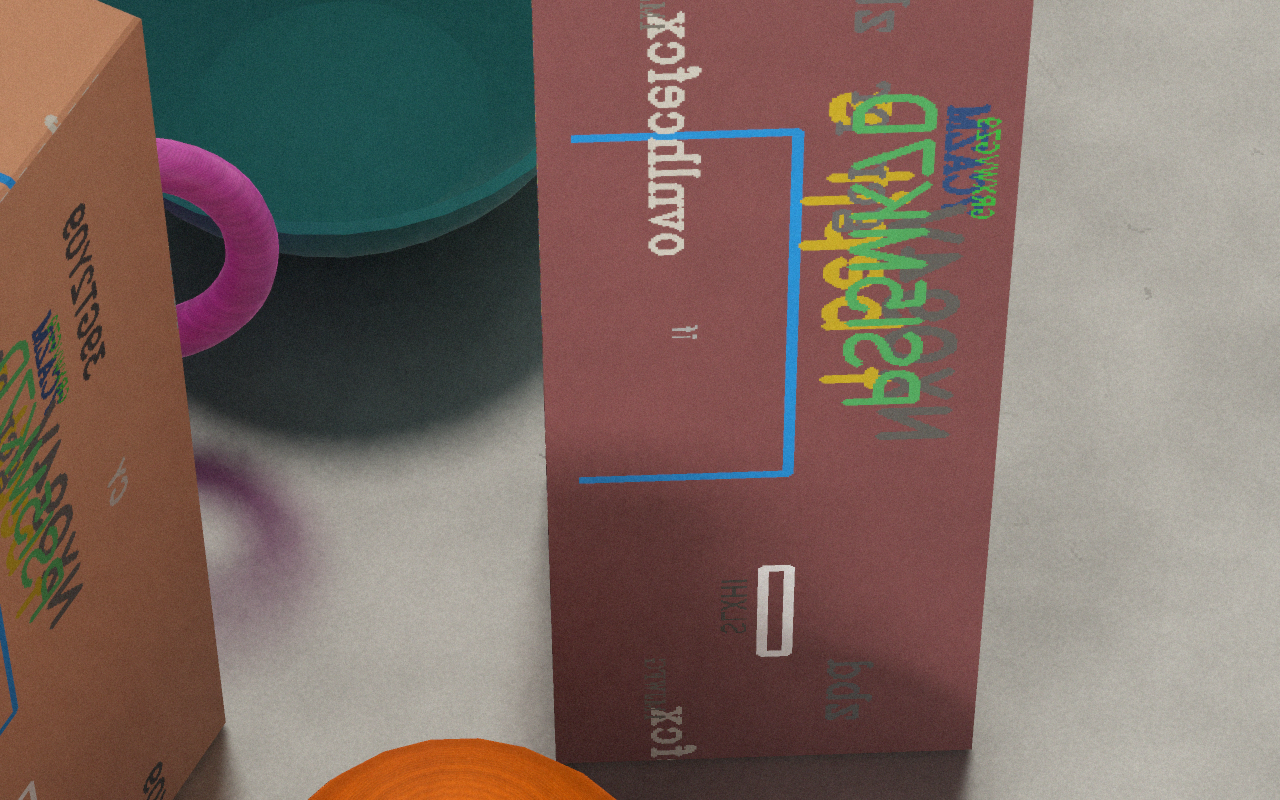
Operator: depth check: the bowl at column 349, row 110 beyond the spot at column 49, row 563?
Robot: yes
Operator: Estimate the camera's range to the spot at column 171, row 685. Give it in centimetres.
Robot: about 97.6 cm
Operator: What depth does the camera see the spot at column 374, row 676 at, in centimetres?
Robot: about 101.7 cm
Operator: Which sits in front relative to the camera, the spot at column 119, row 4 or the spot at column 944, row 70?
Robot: the spot at column 944, row 70
